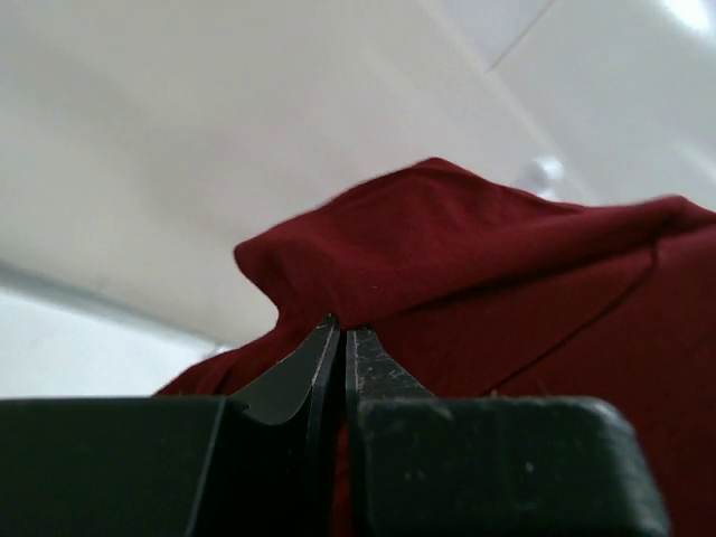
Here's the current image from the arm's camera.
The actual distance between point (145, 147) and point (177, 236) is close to 13 centimeters.
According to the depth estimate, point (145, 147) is 51 centimeters from the camera.
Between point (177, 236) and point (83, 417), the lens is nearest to point (83, 417).
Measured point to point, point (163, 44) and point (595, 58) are 54 centimeters apart.
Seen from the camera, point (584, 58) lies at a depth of 57 centimeters.
